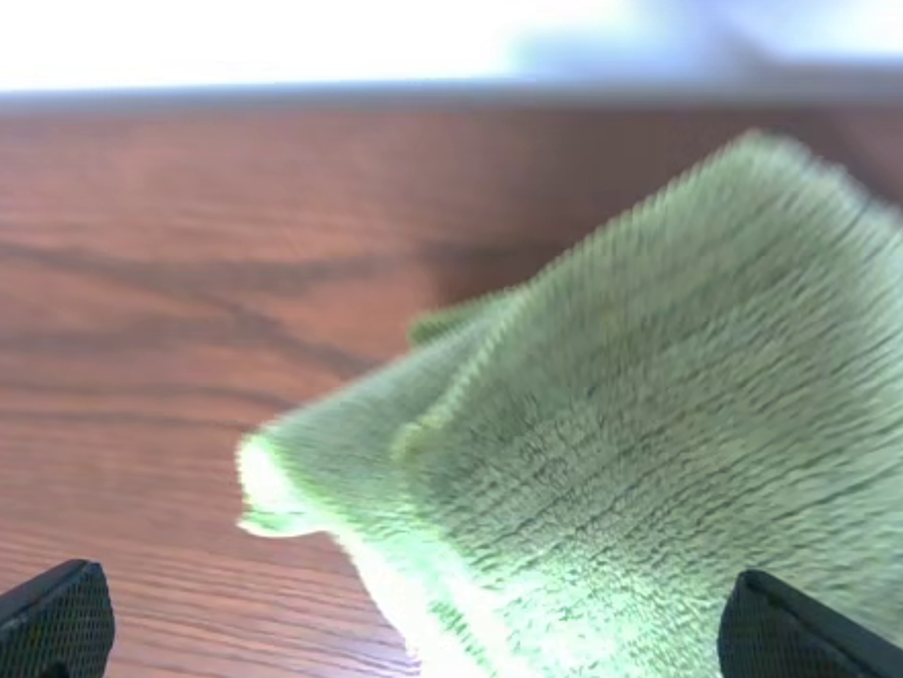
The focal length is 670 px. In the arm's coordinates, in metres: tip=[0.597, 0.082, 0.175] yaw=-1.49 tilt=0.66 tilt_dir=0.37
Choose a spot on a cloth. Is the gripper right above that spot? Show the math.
Cloth: pixel (754, 394)
Spot straight below the gripper: (450, 564)
Offset right in the picture ~ 0.062 m
Offset up in the picture ~ 0.035 m
Picture right, in the arm's axes = (cos(yaw), sin(yaw)) = (cos(-1.49), sin(-1.49)) = (0.081, -0.997)
Picture up, in the arm's axes = (-sin(yaw), cos(yaw)) = (0.997, 0.081)
Move = offset right * picture right + offset up * picture up = 0.062 * (0.081, -0.997) + 0.035 * (0.997, 0.081) = (0.040, -0.059) m
New position = tip + move = (0.597, 0.082) + (0.040, -0.059) = (0.637, 0.023) m
Distance to move = sqrt(0.040**2 + (-0.059)**2) = 0.071 m
Lined up (within 0.02 m)? 0.071 >= 0.02, so no
